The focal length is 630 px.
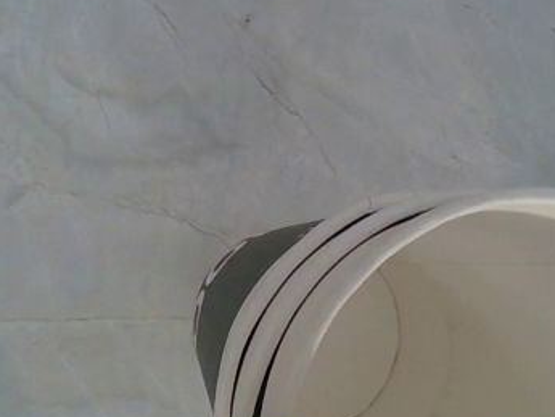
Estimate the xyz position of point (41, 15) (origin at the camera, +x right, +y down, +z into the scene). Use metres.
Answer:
(-0.088, -0.072, 0.236)

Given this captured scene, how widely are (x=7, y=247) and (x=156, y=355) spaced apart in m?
0.069

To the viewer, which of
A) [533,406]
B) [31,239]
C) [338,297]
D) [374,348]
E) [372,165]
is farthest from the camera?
[372,165]

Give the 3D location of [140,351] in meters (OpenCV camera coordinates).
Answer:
(-0.053, 0.055, 0.242)

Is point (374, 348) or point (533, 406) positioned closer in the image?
point (533, 406)

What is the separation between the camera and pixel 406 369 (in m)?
0.190

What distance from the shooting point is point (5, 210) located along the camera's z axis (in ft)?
0.761

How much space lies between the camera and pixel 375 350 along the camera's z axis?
0.199m

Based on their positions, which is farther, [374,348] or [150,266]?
[150,266]

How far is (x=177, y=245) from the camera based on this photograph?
24.6 centimetres

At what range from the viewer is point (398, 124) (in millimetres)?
268

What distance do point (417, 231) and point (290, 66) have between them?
0.175m

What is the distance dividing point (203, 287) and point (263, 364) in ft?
0.477

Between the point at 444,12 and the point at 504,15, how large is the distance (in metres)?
0.029

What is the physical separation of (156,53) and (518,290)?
6.38 inches

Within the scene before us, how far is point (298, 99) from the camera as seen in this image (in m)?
0.258

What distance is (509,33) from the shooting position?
0.919 feet

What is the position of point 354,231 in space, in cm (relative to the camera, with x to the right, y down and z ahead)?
(1.3, 0.4, 10.8)

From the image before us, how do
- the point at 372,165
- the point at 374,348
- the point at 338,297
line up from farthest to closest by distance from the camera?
the point at 372,165, the point at 374,348, the point at 338,297

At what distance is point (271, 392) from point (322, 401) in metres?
0.111

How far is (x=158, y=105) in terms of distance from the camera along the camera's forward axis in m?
0.245

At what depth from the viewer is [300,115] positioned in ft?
0.846
